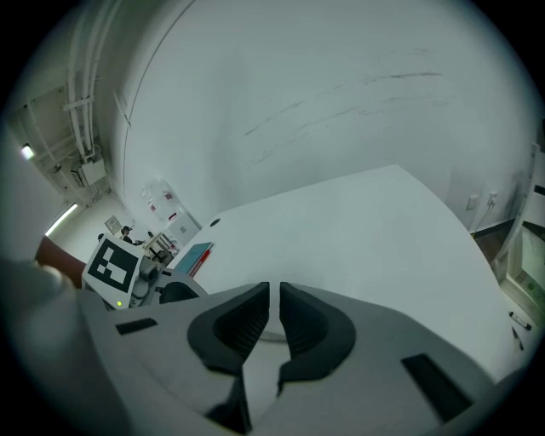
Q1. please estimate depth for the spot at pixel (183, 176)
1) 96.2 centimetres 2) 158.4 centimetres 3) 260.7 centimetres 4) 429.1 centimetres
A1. 1)

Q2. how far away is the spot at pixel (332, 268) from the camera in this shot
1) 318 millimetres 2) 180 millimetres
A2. 2)

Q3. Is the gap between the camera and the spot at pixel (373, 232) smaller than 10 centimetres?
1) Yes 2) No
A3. 2)

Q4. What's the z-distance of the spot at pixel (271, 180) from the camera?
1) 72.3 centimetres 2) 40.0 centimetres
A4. 1)

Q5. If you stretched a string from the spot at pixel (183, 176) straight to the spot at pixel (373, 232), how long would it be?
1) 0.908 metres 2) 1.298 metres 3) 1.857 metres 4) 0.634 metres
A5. 2)

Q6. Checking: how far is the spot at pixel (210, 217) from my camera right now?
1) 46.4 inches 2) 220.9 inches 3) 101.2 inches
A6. 1)

